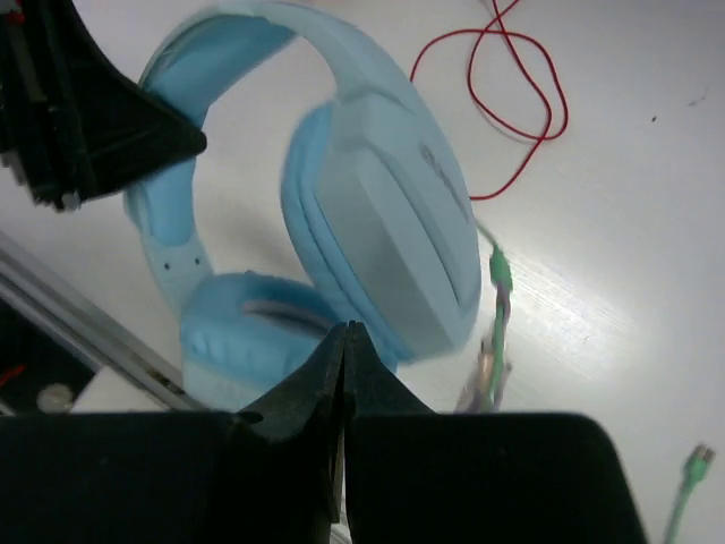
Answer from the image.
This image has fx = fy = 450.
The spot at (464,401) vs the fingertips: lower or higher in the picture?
In the picture, the spot at (464,401) appears lower than the fingertips.
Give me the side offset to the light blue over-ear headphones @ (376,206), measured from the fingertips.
The side-to-side move that centers the gripper on the light blue over-ear headphones @ (376,206) is 0.010m right.
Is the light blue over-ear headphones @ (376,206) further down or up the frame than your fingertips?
In the frame, the light blue over-ear headphones @ (376,206) appears further up.
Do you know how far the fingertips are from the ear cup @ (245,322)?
Measured at the fingertips, my distance to the ear cup @ (245,322) is 0.080m.
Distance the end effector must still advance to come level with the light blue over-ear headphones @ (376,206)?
The gripper's remaining advance to be level with the light blue over-ear headphones @ (376,206) is 0.040m.
